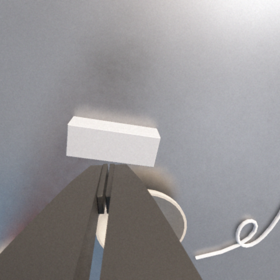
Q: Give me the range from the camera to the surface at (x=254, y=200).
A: 28.7 cm
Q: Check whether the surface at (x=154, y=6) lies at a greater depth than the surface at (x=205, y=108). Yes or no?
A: no
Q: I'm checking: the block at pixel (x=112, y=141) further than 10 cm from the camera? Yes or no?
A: yes
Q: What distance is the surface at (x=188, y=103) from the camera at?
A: 22.7 cm
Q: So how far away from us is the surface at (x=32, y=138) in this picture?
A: 22.9 cm
